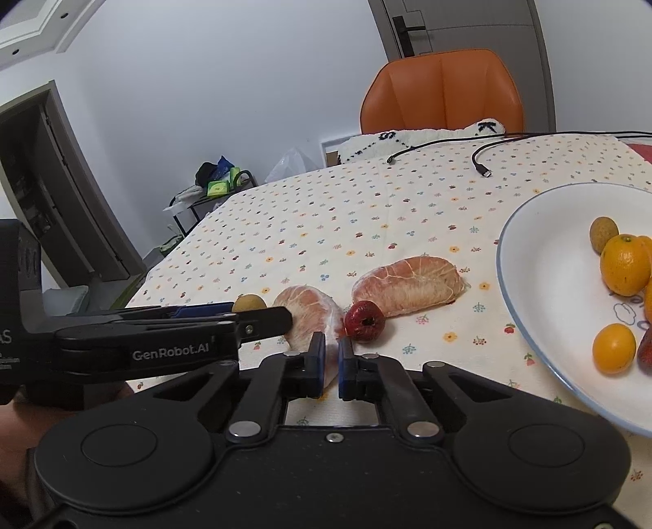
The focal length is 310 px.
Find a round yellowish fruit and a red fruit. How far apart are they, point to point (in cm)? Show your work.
Round yellowish fruit: at (245, 300), depth ≈ 22.2 cm
Red fruit: at (363, 320), depth ≈ 17.8 cm
Offset across the image ≈ 8.4 cm
Depth offset = 22.2 − 17.8 = 4.4 cm
Straight-line distance = √(offset across the image² + depth offset²) = √(8.4² + 4.4²) = 9.5 cm
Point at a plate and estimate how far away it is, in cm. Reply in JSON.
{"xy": [560, 304], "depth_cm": 14.8}
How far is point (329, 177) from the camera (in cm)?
45.6
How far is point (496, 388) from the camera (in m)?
0.07
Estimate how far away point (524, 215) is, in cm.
17.5
